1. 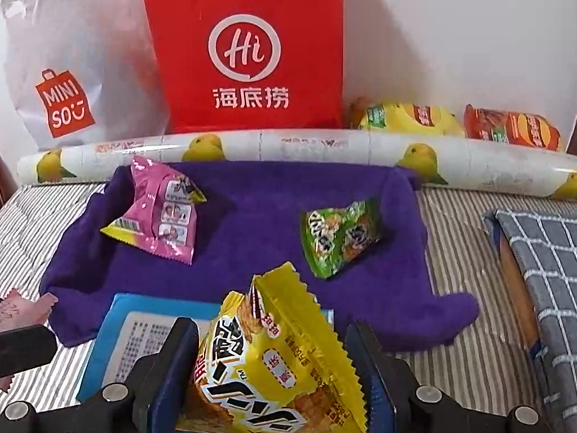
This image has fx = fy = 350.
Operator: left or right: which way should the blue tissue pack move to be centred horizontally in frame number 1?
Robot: right
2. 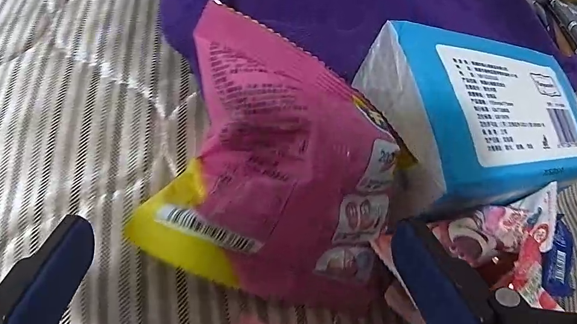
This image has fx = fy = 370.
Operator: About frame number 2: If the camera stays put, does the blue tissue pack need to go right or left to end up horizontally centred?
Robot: left
